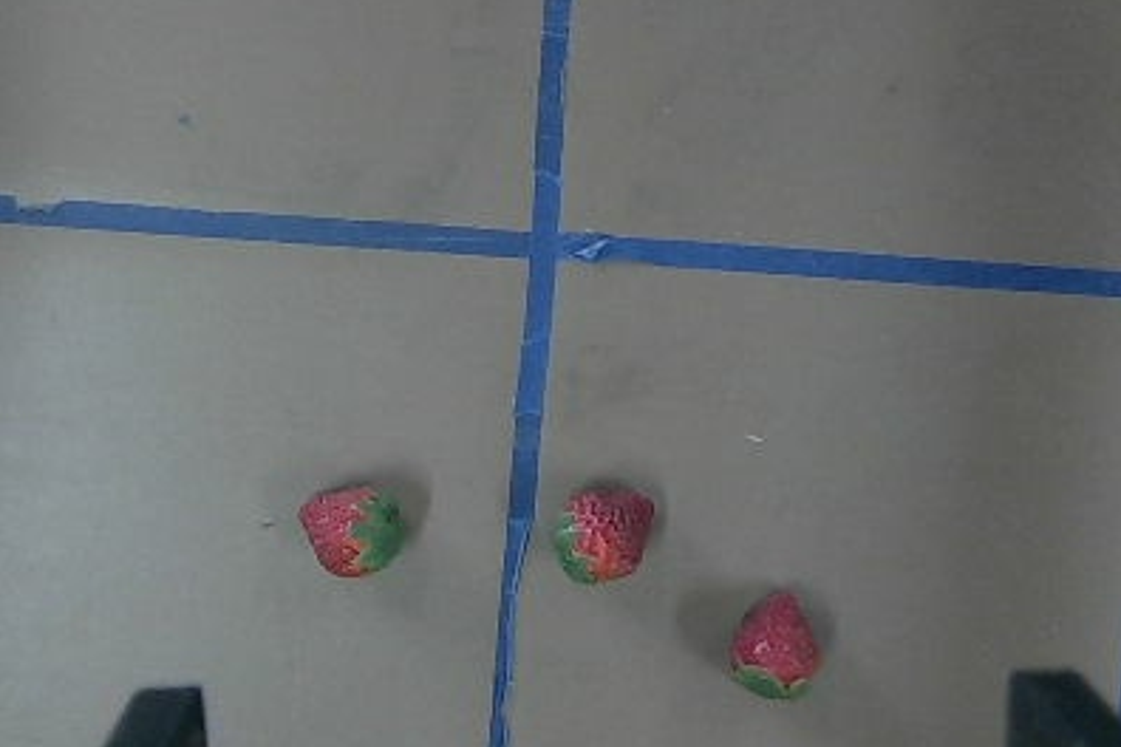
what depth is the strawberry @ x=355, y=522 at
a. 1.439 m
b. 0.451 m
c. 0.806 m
b.
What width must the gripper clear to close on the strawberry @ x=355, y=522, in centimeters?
3.1 cm
